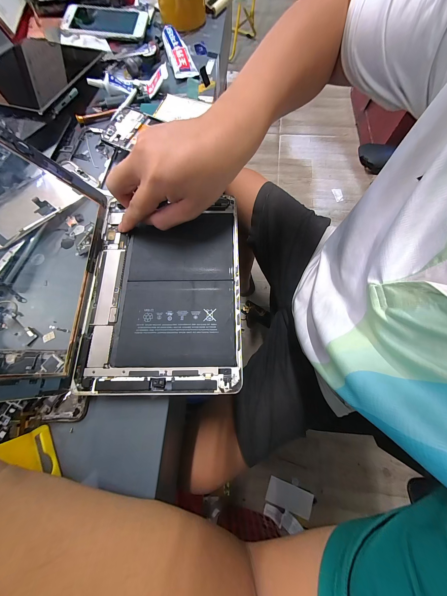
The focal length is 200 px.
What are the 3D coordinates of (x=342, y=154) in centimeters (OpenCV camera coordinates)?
(73.3, -88.6, 125.1)

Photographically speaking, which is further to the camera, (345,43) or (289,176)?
(289,176)

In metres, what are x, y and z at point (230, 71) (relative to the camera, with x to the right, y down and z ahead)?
(0.049, -1.701, 1.530)

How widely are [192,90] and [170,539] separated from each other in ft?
1.730

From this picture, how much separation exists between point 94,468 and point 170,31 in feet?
2.222

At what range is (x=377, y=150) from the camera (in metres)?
0.438

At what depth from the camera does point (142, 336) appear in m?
0.215

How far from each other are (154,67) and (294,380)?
2.206ft

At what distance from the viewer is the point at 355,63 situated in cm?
23.2

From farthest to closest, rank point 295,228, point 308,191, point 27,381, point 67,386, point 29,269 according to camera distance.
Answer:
point 308,191
point 295,228
point 29,269
point 67,386
point 27,381

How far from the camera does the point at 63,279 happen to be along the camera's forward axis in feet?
0.853

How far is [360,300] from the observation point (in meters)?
0.291

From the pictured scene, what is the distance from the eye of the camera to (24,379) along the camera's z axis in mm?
171

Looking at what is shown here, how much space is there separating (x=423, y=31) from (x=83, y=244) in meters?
0.411

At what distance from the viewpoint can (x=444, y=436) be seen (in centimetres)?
14.2

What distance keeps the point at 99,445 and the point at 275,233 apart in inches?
20.15

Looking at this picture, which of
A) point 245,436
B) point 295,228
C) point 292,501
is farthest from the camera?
point 292,501

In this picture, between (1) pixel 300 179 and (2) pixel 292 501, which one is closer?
(2) pixel 292 501

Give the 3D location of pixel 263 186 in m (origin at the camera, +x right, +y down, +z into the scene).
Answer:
(0.108, -0.298, 0.544)

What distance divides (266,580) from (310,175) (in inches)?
58.73

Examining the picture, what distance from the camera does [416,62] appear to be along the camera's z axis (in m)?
0.196

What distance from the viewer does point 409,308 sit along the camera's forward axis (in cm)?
20.3
